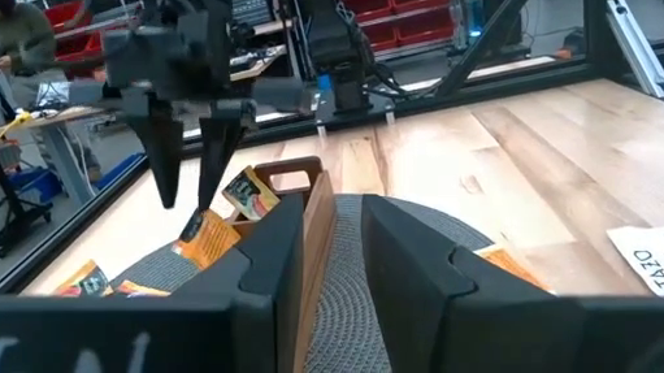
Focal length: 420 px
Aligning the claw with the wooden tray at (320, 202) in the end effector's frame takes 1.0cm right and 11.6cm down.
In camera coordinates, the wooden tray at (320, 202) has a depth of 36.2cm.
